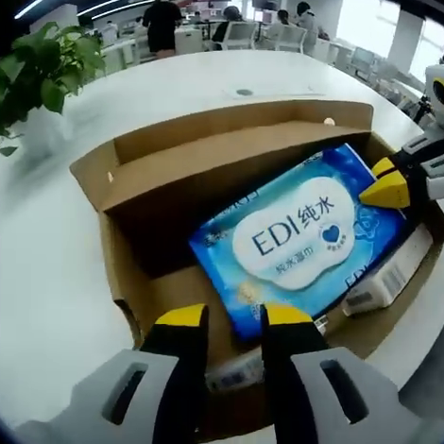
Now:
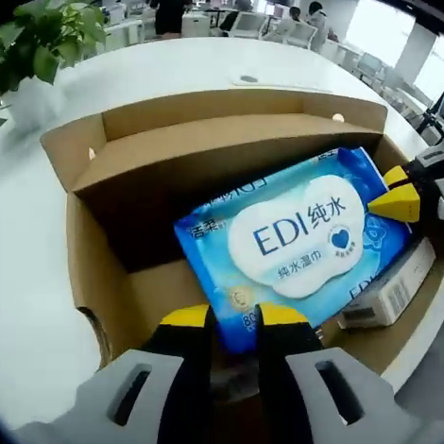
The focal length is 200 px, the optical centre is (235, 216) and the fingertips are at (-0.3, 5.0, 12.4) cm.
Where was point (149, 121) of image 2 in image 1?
[157, 143]
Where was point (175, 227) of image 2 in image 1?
[188, 239]
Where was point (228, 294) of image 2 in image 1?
[236, 290]
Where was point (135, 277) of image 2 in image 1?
[157, 282]
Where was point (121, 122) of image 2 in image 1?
[131, 146]
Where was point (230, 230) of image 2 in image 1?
[233, 238]
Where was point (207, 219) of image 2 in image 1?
[214, 231]
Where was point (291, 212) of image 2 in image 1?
[283, 216]
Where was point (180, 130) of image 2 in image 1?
[186, 150]
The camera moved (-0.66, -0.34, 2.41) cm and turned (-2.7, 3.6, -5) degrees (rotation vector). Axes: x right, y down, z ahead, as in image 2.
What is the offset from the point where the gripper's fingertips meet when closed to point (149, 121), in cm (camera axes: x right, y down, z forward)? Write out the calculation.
Same point in image 1: (157, 143)
Lens distortion: too large to triangulate
Estimated depth ≈ 20.7 cm
Right of the camera ≈ -10.4 cm
Down from the camera ≈ -11.6 cm
Offset = (right, down, depth) - fingertips = (-10.4, -11.6, 20.7) - (-0.3, 5.0, 12.4) = (-10.1, -16.6, 8.3) cm
Is that point where the fingertips would close? no
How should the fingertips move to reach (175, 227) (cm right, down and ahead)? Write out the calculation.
Same point in image 1: (188, 239)
Lens distortion: small
With the camera's turn undone = (188, 239) rotated by (2.7, -3.6, 5) degrees = (173, 225)
Parallax in x = 173 - 175 = -2 px, too small to triangulate
Estimated depth ≈ 13.4 cm
Right of the camera = (x - centre x) × depth / focal length = (175 - 235) × 13.4 / 200 = -4.0 cm
Down from the camera = (y - centre y) × depth / focal length = (227 - 216) × 13.4 / 200 = 0.7 cm
Offset = (right, down, depth) - fingertips = (-4.0, 0.7, 13.4) - (-0.3, 5.0, 12.4) = (-3.7, -4.3, 1.0) cm
Is that point where the fingertips would close? no
